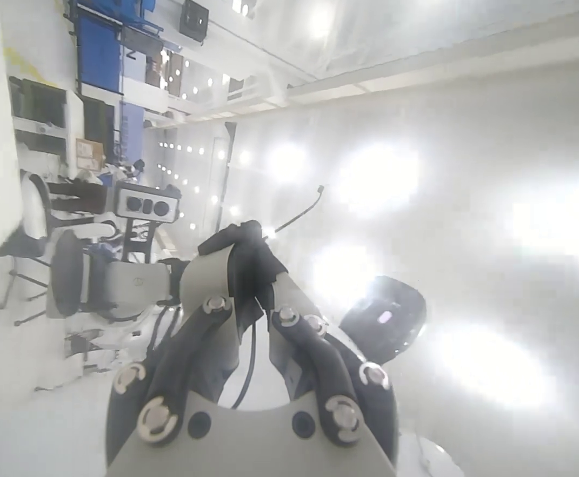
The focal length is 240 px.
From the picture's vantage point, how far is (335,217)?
124.90 inches

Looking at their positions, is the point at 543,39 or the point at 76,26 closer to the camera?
the point at 543,39

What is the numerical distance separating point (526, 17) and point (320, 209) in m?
2.111

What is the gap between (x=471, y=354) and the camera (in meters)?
1.938

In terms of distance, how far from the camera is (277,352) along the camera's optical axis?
0.297 ft

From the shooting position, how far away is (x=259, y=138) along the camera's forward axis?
4938mm

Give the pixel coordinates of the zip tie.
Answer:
(298, 215)

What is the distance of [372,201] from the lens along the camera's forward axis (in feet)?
8.888

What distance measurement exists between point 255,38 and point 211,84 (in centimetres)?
255.2

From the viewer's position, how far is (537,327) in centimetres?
174.6

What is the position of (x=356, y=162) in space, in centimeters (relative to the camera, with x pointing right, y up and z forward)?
(70.9, 82.8, 289.1)

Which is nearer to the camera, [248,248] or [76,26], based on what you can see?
[248,248]

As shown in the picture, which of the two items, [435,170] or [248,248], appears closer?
[248,248]

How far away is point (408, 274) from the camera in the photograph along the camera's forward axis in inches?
95.23

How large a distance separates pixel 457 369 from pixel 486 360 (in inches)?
9.52

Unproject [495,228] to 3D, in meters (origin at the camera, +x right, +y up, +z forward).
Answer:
(1.421, 0.056, 1.932)

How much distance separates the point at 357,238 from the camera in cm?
291.6

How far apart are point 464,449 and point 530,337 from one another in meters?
1.029
